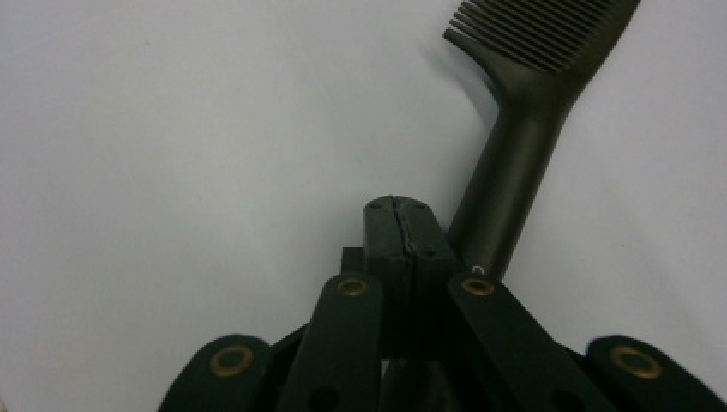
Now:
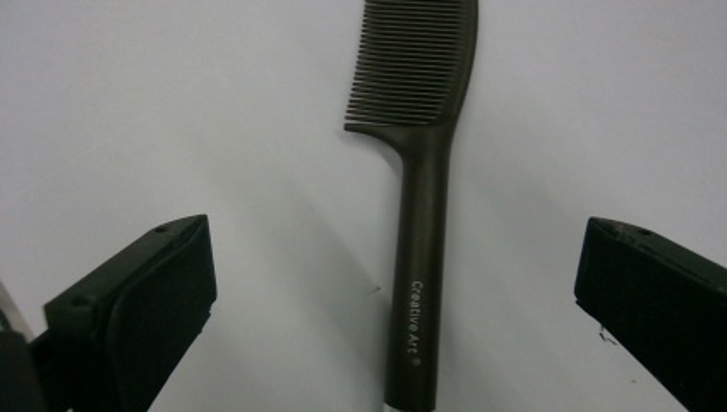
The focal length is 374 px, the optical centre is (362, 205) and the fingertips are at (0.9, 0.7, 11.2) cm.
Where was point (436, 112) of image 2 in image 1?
[563, 65]
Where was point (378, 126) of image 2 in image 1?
[486, 49]
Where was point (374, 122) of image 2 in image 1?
[483, 44]
